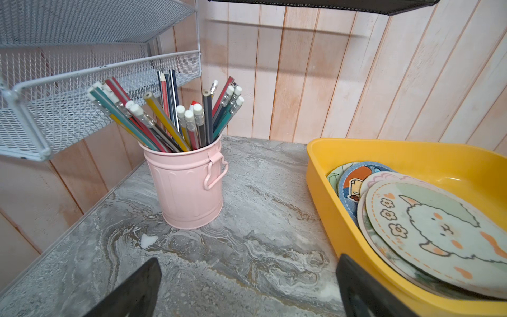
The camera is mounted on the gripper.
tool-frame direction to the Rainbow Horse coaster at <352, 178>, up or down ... down
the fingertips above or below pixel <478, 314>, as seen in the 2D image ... above
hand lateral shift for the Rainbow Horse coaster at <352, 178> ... right: 18.0 centimetres
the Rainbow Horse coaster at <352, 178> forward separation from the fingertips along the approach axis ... 19.9 centimetres
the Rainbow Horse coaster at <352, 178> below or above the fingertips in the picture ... above
